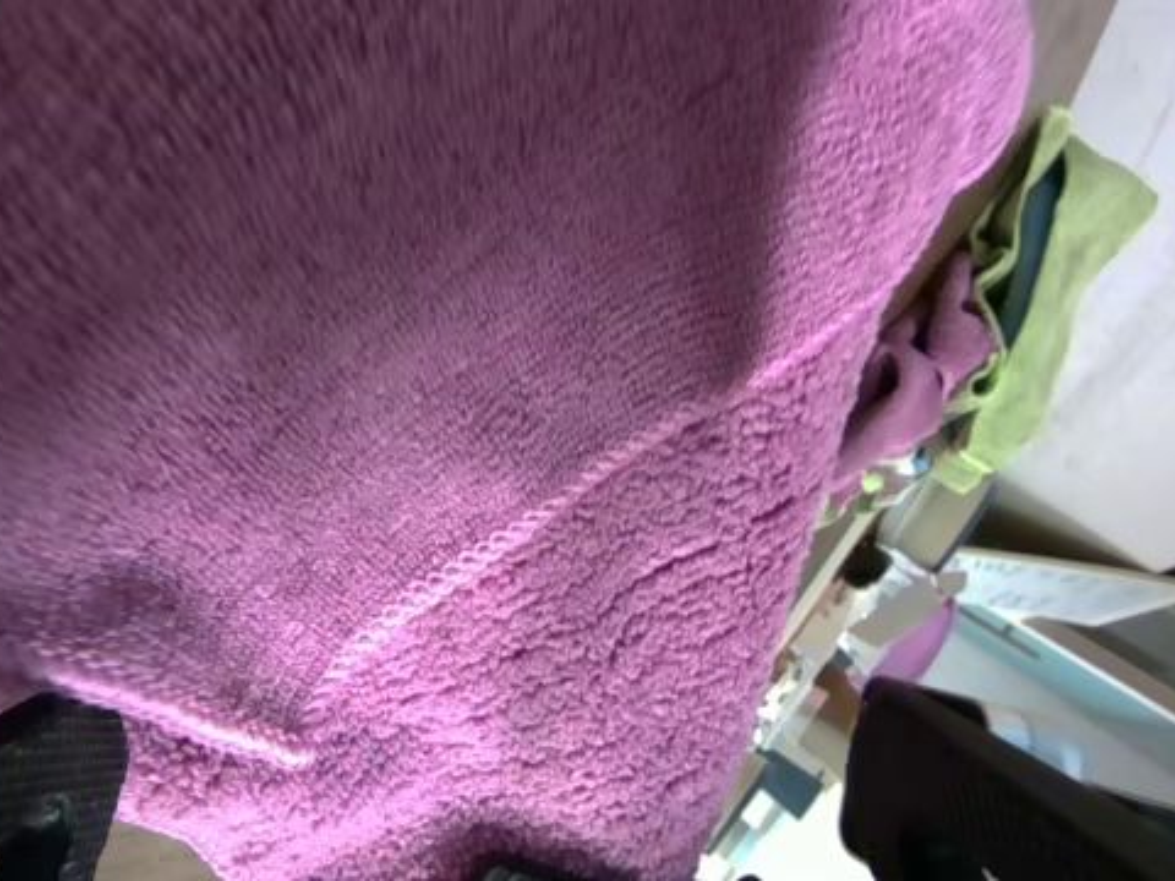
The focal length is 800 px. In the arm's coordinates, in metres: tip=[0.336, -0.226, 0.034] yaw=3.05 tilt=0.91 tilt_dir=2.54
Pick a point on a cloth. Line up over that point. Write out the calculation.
Cloth: pixel (361, 478)
Spot straight below the gripper: (303, 575)
Error right in the picture: about 0.012 m
Error up in the picture: about 0.010 m
Picture right, in the arm's axes = (cos(yaw), sin(yaw)) = (cos(3.05), sin(3.05)) = (-0.996, 0.091)
Picture up, in the arm's axes = (-sin(yaw), cos(yaw)) = (-0.091, -0.996)
Move = error right * picture right + error up * picture up = 0.012 * (-0.996, 0.091) + 0.010 * (-0.091, -0.996) = (-0.013, -0.009) m
Goal = tip + move = (0.336, -0.226) + (-0.013, -0.009) = (0.323, -0.235) m
Distance to move = sqrt((-0.013)^2 + (-0.009)^2) = 0.016 m
Already lined up (within 0.02 m)? 0.016 < 0.02, so yes
